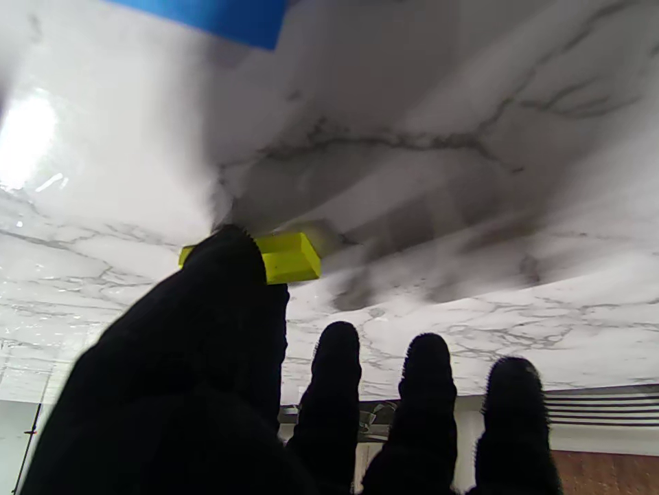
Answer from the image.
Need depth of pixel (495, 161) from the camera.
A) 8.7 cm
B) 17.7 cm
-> A) 8.7 cm
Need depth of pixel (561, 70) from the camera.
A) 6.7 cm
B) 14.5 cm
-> A) 6.7 cm
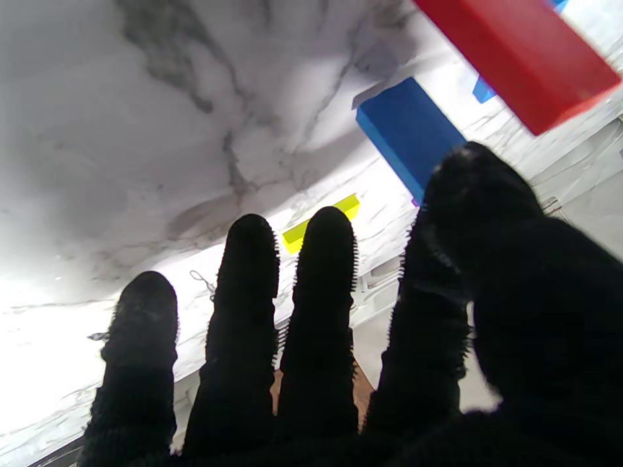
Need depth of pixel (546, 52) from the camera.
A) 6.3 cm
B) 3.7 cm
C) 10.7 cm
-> A) 6.3 cm
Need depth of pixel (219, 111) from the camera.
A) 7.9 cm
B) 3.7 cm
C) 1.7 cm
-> A) 7.9 cm
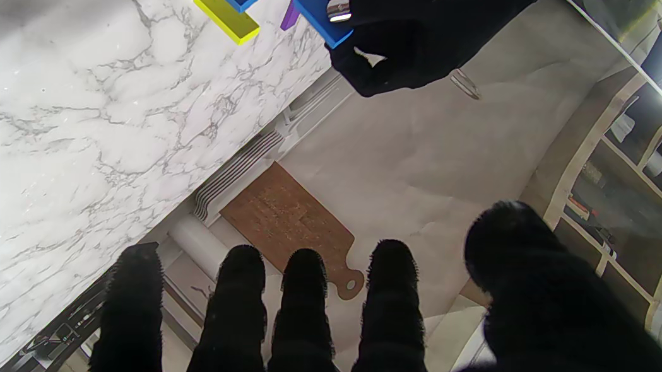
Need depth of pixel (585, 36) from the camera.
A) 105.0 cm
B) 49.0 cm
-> A) 105.0 cm
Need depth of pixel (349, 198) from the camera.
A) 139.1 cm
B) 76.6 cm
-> B) 76.6 cm
